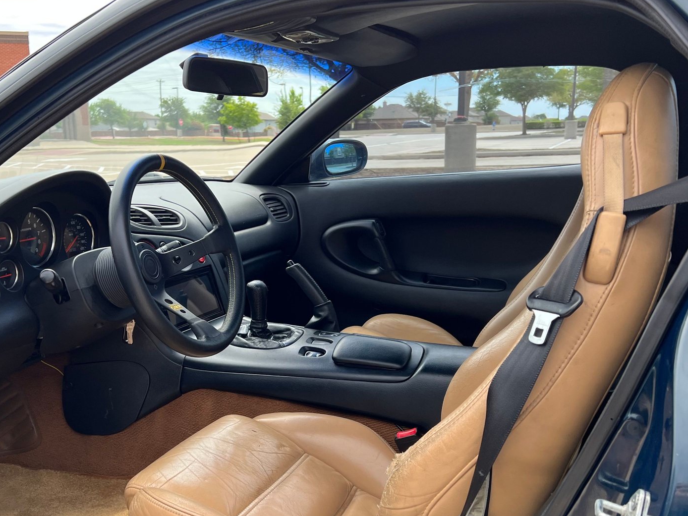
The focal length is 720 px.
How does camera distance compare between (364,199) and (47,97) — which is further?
(364,199)

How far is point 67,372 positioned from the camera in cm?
230

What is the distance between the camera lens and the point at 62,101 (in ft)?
3.77

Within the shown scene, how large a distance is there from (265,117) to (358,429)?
1.62 meters

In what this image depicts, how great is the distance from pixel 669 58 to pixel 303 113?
1628mm

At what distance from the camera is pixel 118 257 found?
170cm

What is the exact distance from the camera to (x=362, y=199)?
3.21 m

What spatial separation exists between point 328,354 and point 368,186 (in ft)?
3.91

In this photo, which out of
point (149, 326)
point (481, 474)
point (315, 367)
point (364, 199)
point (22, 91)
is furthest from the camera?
point (364, 199)

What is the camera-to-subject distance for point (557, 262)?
1.39 meters

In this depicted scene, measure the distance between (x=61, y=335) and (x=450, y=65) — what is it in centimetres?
167

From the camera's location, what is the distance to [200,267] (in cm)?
233

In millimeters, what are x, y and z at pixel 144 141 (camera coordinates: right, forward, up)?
(-669, 2400, 392)

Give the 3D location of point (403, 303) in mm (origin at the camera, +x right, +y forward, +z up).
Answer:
(252, 3127, -198)

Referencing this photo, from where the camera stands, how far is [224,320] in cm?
205

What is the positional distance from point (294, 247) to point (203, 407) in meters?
1.21

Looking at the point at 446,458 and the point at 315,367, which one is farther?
the point at 315,367

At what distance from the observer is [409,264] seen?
3.18m

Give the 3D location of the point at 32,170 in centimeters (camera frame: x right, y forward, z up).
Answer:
(-84, 191, 24)

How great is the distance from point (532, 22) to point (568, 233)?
1.11 metres

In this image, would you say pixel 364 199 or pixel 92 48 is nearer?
pixel 92 48

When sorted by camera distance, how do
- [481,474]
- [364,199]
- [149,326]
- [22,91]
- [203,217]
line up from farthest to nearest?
[364,199]
[203,217]
[149,326]
[22,91]
[481,474]

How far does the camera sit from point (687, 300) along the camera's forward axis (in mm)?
780
